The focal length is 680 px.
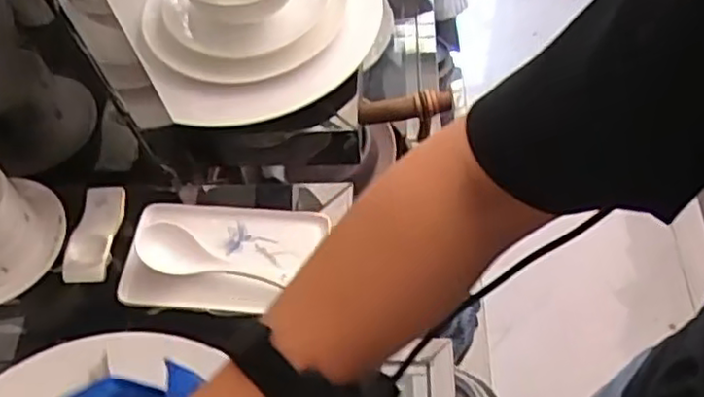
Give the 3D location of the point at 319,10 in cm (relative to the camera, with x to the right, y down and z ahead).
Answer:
(-2.8, -16.1, 58.2)

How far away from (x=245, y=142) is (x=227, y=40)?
89mm

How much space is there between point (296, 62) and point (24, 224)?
253 mm

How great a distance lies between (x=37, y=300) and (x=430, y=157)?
33.2 centimetres

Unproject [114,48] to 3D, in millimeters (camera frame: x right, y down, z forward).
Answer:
(-212, -134, 605)

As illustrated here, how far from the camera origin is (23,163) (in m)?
0.550

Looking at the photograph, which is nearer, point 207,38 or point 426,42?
point 207,38

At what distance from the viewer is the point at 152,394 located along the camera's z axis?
43.1 centimetres

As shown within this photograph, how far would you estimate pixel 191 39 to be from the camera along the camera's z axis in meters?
0.586

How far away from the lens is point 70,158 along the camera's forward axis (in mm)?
562

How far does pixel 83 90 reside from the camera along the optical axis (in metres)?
0.589

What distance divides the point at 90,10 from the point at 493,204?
1.461 feet

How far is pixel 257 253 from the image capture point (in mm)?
512

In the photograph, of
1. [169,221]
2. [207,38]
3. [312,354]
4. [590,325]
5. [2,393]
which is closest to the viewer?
[312,354]

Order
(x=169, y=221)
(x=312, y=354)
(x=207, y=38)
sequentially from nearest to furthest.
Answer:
1. (x=312, y=354)
2. (x=169, y=221)
3. (x=207, y=38)

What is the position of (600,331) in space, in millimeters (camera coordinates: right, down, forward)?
(554, 296, 1514)

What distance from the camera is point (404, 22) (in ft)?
4.645

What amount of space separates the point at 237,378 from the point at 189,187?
0.235m

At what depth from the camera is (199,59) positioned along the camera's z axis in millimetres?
587

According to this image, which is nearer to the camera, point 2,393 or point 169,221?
point 2,393

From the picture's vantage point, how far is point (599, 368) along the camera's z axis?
5.020 ft

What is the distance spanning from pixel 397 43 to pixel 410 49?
0.054m

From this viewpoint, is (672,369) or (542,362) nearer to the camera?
(672,369)
